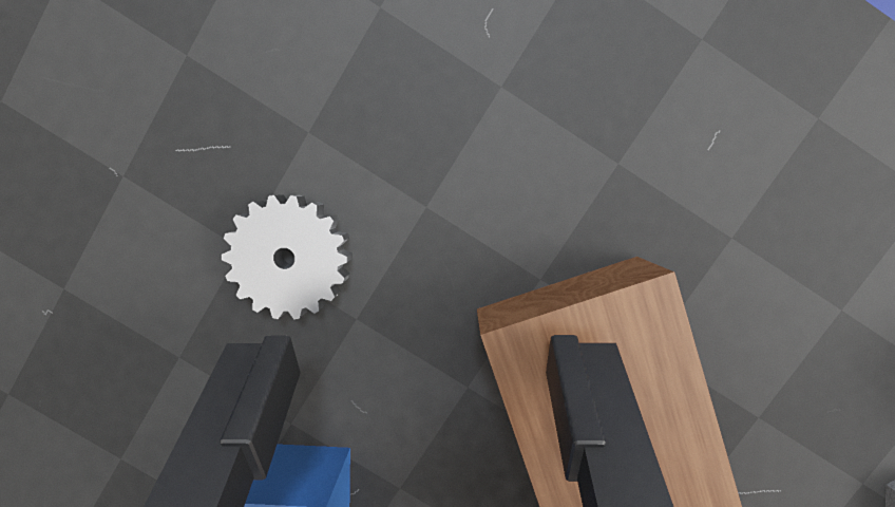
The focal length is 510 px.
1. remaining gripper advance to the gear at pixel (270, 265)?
Around 0.029 metres to go.
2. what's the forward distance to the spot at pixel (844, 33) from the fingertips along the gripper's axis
Looks like 0.066 metres.
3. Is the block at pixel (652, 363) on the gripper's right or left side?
It's right for the block at pixel (652, 363).
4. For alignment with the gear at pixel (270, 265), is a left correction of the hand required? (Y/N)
Y
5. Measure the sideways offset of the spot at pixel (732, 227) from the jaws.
0.093 metres to the right or so.
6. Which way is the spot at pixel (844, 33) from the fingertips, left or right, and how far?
Probably 0.120 metres to the right.
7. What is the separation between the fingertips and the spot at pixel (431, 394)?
About 0.039 metres straight-line.
